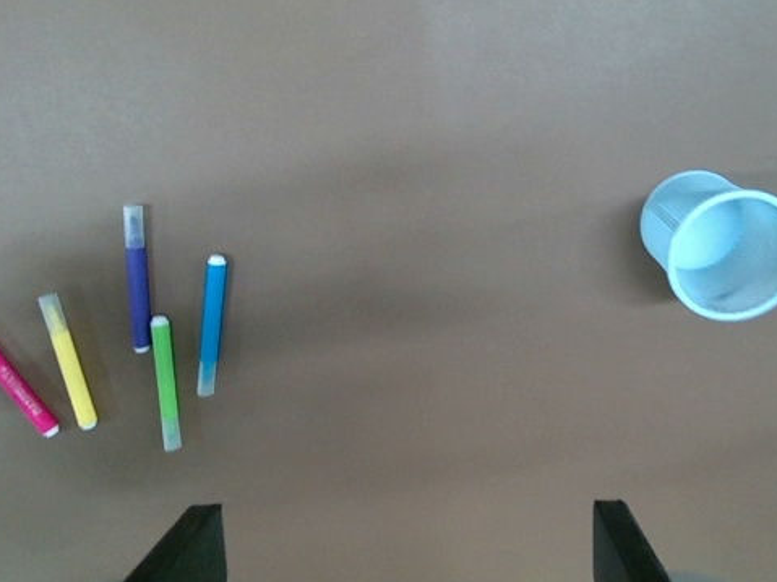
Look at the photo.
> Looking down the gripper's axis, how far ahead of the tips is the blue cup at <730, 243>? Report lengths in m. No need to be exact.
0.34 meters
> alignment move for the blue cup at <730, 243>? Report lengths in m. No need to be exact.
0.24 meters right / 0.05 meters up
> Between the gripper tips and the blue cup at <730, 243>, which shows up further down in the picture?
the gripper tips
